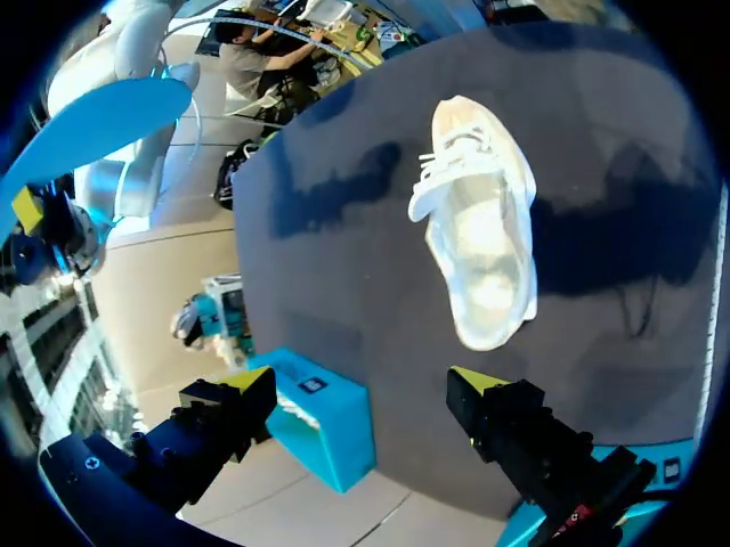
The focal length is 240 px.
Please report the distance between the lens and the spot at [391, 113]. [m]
In camera coordinates, the spot at [391, 113] has a depth of 0.323 meters.
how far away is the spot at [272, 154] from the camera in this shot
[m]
The z-distance from the camera to the spot at [272, 154] is 0.590 meters.
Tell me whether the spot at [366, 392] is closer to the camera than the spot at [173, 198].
Yes.
